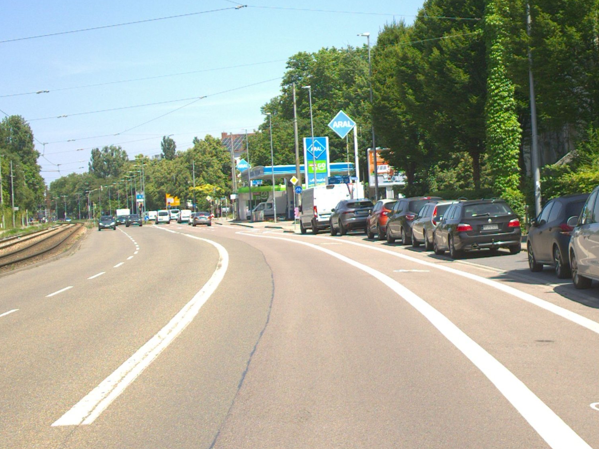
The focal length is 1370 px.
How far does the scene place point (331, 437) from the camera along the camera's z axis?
29.6 ft

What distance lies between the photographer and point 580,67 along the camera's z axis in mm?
38659

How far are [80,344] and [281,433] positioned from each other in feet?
23.7

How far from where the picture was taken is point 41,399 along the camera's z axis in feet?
37.2

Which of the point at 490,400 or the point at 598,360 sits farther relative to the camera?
the point at 598,360

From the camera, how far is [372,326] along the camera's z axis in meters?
16.6

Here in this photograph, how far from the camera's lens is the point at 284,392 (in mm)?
11022

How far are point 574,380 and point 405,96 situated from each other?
54.3 meters

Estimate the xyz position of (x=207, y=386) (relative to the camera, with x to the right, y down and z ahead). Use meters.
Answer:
(-0.77, 1.35, 11.47)

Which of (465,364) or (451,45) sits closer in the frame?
(465,364)

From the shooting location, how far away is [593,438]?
910 centimetres

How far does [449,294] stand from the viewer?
2184cm

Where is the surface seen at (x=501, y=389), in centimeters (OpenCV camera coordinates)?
(166, 136, 1129)

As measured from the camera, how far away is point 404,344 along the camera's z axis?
14524mm

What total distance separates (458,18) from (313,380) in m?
40.9

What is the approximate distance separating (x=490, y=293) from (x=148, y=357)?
935cm

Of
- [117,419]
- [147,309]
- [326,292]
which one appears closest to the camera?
[117,419]

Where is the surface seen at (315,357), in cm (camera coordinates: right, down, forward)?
(15, 129, 1333)

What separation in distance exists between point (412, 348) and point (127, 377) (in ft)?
11.3

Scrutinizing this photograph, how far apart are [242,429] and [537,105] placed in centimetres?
4082

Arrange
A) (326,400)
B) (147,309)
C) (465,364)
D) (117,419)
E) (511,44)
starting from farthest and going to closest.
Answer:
(511,44)
(147,309)
(465,364)
(326,400)
(117,419)

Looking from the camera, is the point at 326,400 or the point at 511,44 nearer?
the point at 326,400

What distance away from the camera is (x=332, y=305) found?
19.6 m
